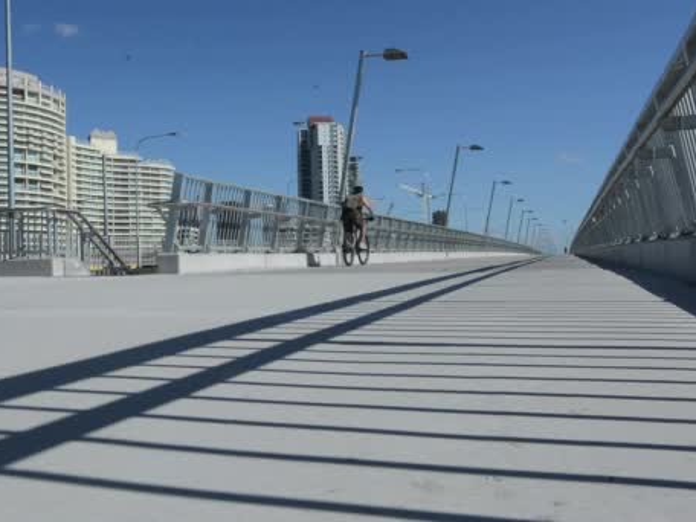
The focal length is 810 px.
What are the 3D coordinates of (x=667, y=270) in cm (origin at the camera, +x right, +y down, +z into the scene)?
(478, 15, 1218)

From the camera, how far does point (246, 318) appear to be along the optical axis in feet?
21.1

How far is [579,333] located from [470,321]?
3.29 feet

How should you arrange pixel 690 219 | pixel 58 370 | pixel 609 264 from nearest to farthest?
pixel 58 370, pixel 690 219, pixel 609 264

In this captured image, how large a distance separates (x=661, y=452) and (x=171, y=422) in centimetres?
159

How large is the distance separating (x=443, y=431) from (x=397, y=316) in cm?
395

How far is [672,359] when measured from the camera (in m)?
4.15

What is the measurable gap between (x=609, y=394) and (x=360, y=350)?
164 centimetres

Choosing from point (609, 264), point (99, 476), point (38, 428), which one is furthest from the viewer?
point (609, 264)

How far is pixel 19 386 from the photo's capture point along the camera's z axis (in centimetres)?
347

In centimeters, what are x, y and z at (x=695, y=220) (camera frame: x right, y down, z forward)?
(434, -51, 1020)

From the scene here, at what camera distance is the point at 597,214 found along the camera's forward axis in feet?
96.6

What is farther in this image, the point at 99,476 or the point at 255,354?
the point at 255,354

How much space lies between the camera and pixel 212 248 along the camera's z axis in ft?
64.9

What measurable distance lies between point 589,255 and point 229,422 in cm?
4099

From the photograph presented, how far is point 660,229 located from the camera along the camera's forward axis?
13355 millimetres

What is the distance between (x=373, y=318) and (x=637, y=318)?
202cm

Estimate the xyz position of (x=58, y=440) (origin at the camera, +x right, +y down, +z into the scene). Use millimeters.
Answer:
(-917, 568, 2547)

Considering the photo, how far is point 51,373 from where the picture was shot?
12.5 ft

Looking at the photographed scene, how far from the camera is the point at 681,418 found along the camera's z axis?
111 inches

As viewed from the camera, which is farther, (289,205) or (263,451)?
(289,205)

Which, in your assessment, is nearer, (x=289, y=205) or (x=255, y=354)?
(x=255, y=354)

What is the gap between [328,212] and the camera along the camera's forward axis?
28867mm
